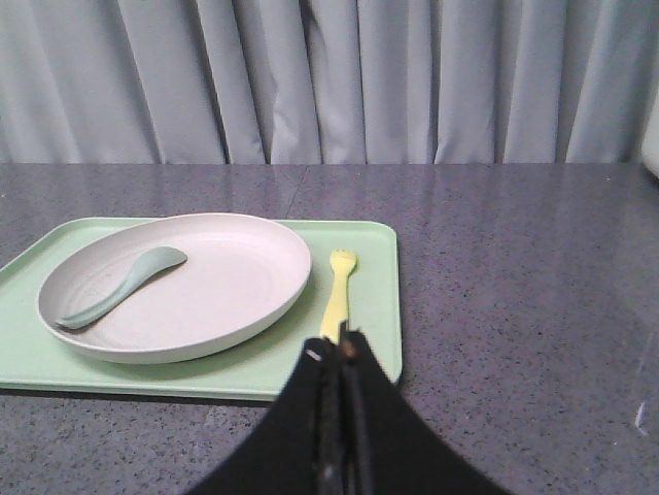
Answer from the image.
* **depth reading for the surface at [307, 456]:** 3in
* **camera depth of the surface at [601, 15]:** 25in
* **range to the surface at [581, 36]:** 27in
